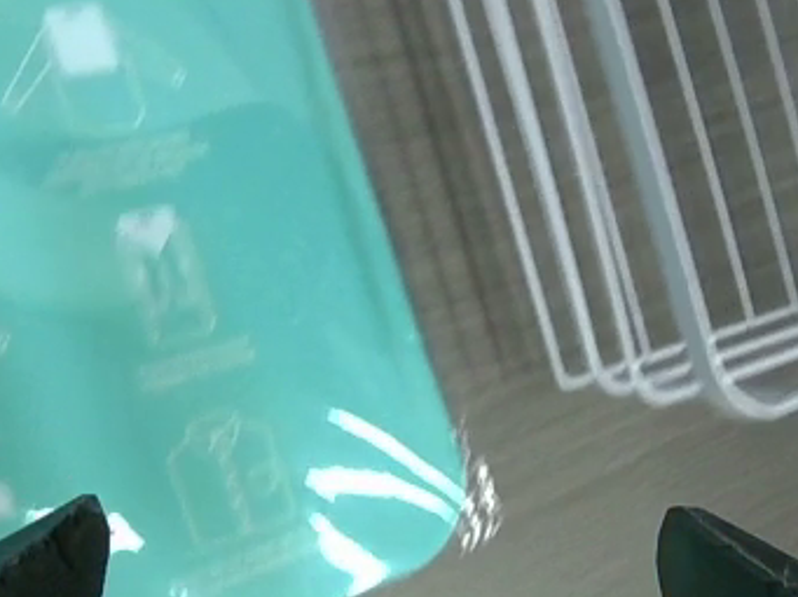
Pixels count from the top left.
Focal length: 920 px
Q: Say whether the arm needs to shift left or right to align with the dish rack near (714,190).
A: Right
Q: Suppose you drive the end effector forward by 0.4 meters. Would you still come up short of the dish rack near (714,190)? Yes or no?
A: No
